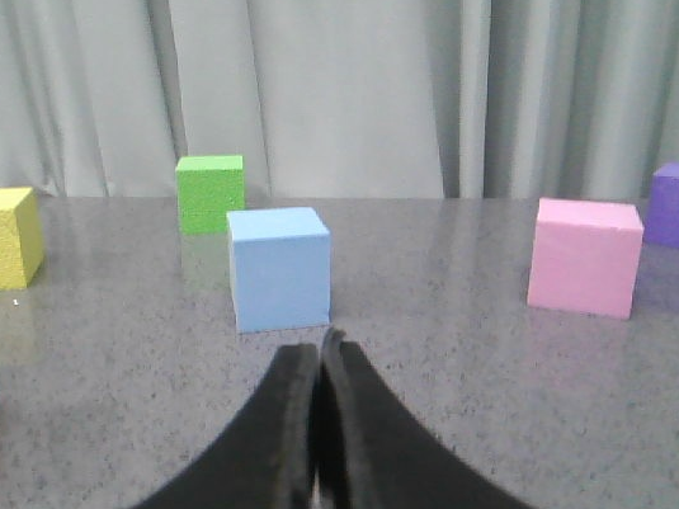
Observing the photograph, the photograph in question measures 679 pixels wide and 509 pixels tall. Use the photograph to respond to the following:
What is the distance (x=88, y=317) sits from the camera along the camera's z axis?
16.08 inches

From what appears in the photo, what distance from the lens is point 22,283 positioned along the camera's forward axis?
45.3 cm

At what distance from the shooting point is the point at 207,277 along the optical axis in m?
0.476

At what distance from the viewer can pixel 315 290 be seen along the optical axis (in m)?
0.392

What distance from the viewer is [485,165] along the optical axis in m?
0.740

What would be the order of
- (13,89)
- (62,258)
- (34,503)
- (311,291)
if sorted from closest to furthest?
(34,503), (311,291), (62,258), (13,89)

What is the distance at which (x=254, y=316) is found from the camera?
0.388m

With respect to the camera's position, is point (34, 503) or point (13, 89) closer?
point (34, 503)

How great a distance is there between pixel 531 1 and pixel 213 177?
382mm

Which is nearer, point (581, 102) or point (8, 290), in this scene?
point (8, 290)

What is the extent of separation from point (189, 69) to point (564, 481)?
21.01 inches

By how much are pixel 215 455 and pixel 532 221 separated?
583mm

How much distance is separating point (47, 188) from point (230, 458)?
0.713 m

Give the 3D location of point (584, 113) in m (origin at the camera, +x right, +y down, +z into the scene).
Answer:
(0.273, -0.157, 0.705)

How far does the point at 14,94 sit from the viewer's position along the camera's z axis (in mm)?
664

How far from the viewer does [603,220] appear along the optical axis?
1.349ft

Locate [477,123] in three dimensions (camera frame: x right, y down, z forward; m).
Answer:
(0.151, -0.143, 0.685)

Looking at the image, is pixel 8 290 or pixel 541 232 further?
pixel 8 290

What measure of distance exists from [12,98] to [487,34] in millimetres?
514

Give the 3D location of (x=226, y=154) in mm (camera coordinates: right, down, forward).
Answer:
(-124, -110, 679)

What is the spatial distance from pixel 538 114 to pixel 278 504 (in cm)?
68.4

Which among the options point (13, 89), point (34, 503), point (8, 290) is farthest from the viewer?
point (13, 89)

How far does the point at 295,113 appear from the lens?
68.4 cm
